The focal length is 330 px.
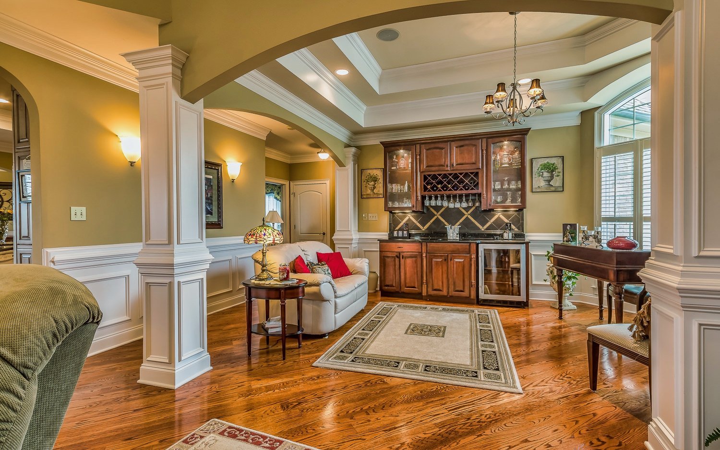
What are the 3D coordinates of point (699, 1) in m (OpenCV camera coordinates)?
(1.41, -0.93, 1.36)

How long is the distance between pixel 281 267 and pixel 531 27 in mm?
3550

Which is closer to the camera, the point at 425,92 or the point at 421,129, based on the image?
the point at 425,92

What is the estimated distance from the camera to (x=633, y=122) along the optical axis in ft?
13.3

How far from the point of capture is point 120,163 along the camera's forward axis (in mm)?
3357

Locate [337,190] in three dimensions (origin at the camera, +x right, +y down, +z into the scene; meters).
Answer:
(-0.40, -0.61, 5.79)

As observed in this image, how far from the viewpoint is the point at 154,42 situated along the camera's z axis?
2715 millimetres

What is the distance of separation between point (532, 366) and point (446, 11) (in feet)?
8.97

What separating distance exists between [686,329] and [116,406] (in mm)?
3202

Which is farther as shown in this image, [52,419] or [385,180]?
[385,180]

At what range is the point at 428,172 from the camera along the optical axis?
527 cm

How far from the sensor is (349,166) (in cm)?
571

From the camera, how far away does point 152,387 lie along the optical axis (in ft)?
7.93

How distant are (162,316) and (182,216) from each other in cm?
76

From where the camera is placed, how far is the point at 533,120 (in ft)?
16.4

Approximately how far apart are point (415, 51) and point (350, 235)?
2.99 m

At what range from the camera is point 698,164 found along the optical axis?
136cm

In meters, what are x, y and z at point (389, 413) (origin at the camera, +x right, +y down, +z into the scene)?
(0.19, 1.20, 2.08)

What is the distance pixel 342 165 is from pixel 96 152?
341 cm

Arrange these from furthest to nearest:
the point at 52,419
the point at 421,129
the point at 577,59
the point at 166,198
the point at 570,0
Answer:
the point at 421,129 → the point at 577,59 → the point at 166,198 → the point at 570,0 → the point at 52,419

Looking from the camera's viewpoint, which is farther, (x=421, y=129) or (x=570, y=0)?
(x=421, y=129)

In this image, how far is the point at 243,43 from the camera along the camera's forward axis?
2.34m

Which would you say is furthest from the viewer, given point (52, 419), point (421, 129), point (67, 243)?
point (421, 129)
